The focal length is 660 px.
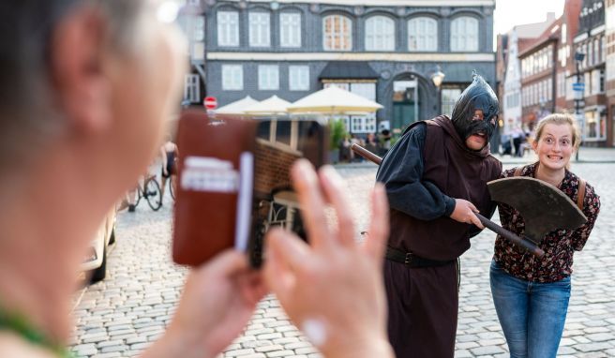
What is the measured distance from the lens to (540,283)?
3.65 meters

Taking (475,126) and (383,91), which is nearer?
(475,126)

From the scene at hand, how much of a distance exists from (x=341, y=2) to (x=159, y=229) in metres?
30.0

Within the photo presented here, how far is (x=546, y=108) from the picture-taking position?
63.3m

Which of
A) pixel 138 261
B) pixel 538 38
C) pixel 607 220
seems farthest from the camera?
pixel 538 38

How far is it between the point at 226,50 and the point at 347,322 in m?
37.9

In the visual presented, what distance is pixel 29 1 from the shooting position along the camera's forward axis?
0.59m

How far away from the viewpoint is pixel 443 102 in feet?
129

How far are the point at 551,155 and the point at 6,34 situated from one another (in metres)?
3.52

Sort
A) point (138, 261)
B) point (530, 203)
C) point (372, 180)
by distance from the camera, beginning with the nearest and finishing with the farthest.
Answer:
point (530, 203)
point (138, 261)
point (372, 180)

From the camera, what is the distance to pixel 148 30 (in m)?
0.68

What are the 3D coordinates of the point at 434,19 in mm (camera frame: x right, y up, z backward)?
(7523, 9466, -39188)

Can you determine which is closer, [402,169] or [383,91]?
[402,169]

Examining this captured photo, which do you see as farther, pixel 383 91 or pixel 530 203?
pixel 383 91

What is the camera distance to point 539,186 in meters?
3.38

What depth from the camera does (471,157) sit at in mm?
3574

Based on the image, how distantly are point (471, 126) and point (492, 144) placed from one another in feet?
124

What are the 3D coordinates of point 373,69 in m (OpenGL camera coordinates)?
(3.85, 6.35, -38.50)

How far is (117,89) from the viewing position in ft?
2.12

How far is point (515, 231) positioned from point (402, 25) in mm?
36812

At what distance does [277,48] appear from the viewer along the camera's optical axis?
38.0 meters

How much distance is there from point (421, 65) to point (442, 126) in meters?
36.3

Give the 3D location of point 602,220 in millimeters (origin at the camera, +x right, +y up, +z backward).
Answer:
(4828, -683, -10836)
